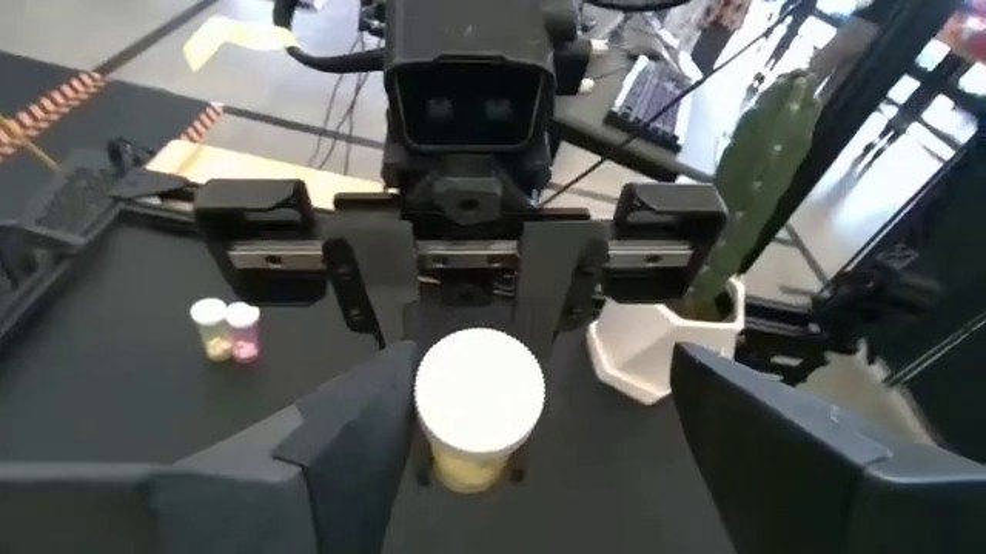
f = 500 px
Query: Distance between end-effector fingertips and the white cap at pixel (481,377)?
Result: 0.014 m.
